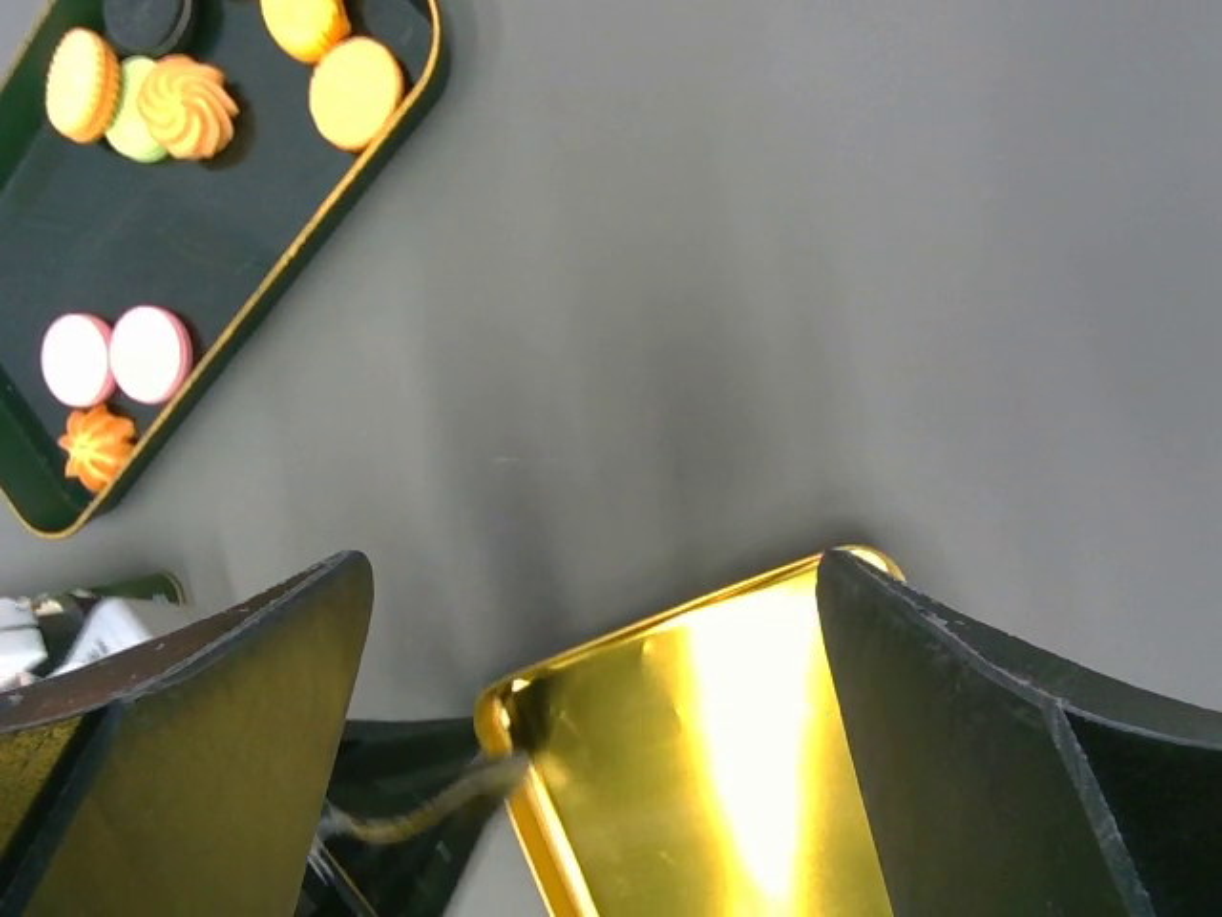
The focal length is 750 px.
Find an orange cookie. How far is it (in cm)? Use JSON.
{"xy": [358, 77], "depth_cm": 30.2}
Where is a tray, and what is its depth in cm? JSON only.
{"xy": [690, 788], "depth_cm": 28.6}
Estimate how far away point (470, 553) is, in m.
0.311
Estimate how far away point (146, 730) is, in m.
0.075
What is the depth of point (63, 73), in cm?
34.3
